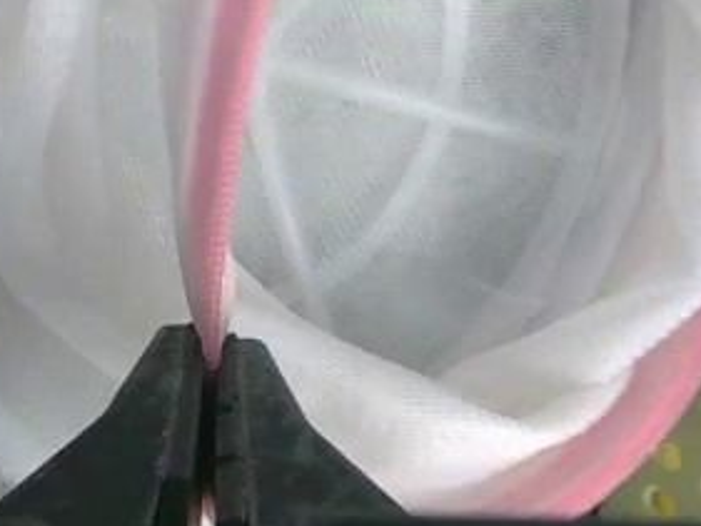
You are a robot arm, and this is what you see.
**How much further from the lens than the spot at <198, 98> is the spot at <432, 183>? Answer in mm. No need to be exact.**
65 millimetres

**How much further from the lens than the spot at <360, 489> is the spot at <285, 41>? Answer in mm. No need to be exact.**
96 millimetres

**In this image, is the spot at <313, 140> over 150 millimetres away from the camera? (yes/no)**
Yes

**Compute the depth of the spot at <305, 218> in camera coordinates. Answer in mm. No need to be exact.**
198 millimetres

